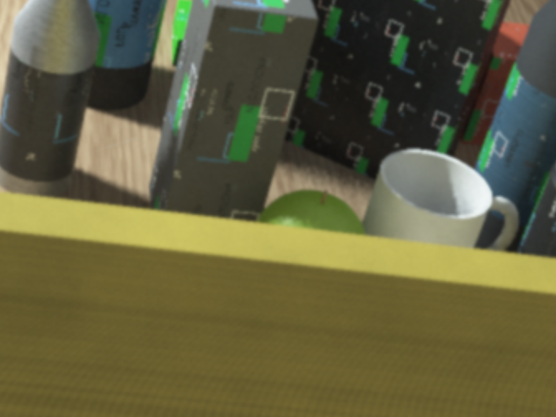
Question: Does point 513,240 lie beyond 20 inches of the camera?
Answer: Yes

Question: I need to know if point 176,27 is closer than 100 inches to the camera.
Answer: Yes

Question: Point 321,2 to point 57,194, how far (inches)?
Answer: 10.0 inches

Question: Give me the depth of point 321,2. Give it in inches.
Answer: 45.5 inches

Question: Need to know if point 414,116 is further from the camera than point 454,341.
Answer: Yes

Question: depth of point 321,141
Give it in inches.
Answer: 47.7 inches

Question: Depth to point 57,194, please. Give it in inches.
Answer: 42.9 inches

